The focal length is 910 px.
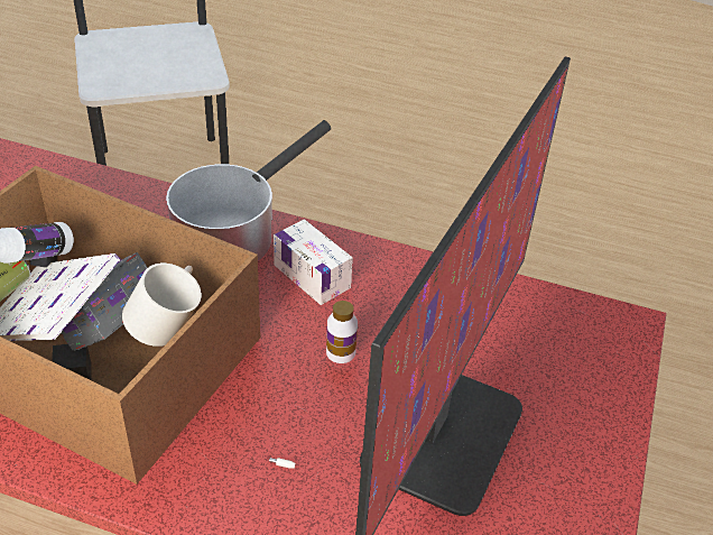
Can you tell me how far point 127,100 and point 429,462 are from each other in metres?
1.803

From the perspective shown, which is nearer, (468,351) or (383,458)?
(383,458)

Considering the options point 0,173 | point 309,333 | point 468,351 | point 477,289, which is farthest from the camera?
point 0,173

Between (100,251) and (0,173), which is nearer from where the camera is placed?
(100,251)

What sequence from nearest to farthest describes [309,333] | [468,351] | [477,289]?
[477,289]
[468,351]
[309,333]

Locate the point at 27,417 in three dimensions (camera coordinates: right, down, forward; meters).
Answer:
(-0.441, 0.202, 1.219)

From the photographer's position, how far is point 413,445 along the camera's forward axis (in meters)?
1.055

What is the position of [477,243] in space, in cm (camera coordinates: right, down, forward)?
(13.2, -2.6, 99.4)

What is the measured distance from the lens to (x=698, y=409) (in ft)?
8.125

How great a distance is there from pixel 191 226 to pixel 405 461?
1.873 feet

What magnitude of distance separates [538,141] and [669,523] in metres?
1.434

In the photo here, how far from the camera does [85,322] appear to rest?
122.9cm

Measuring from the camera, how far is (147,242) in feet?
4.459

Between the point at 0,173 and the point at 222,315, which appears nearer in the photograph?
the point at 222,315

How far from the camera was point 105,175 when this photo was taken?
1.658m

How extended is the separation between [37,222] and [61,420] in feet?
1.281

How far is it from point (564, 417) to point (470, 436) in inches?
5.83

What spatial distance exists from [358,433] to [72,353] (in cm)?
41.6

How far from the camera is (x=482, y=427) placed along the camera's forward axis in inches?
49.67

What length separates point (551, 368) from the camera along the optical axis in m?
1.362

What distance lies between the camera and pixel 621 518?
3.859 ft

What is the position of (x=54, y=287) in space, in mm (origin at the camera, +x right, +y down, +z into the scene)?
(-415, 28, 1248)

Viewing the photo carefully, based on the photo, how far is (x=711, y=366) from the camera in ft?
8.522
